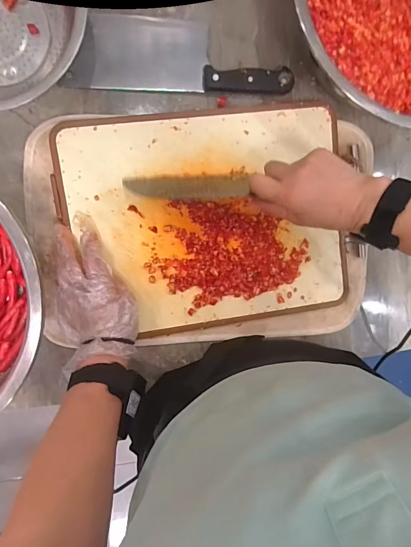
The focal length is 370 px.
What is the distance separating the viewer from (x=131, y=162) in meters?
0.43

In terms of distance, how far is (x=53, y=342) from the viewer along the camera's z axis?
0.45 m

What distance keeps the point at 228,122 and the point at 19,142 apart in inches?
9.77

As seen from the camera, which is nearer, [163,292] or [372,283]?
[163,292]

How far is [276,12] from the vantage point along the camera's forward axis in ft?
1.50

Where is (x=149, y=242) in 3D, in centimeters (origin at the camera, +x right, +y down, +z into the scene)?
(-6.8, -3.8, 44.5)

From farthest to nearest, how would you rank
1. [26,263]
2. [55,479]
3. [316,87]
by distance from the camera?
[316,87] → [26,263] → [55,479]

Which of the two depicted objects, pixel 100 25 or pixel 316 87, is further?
pixel 316 87

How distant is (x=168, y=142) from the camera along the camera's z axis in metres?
0.43

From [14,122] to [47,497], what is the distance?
39.0 cm

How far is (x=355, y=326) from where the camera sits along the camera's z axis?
0.51 m

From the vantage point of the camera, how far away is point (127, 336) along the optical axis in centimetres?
41.9

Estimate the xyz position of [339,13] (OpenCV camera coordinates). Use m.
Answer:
(0.156, -0.303, 0.426)

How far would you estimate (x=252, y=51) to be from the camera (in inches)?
18.03

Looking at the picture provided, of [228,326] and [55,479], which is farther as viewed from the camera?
[228,326]

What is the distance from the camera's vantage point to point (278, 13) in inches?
17.95

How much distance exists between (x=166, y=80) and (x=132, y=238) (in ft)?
0.64

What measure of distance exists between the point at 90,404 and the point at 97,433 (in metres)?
0.03

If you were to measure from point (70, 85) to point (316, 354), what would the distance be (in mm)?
439

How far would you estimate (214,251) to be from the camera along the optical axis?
448 millimetres

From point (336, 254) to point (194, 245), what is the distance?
7.42 inches

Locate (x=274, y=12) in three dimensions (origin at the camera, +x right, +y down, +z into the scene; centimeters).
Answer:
(8.6, -32.5, 45.5)

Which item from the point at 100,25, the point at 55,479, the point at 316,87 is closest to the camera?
the point at 55,479
